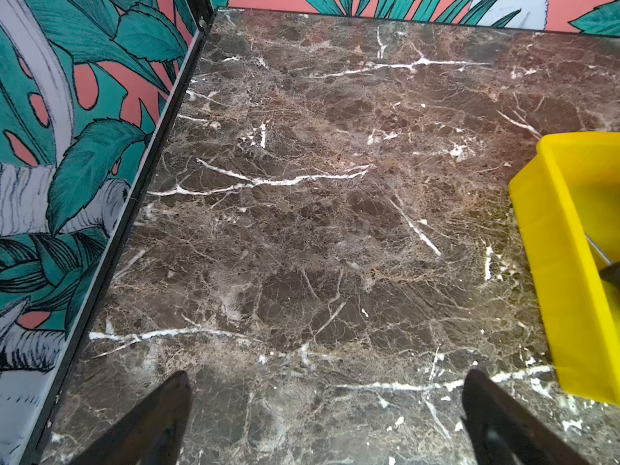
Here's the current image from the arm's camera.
Relative to the gripper, the yellow bin at 607,185 is on the right.
The yellow bin at 607,185 lies at roughly 33.7 cm from the camera.
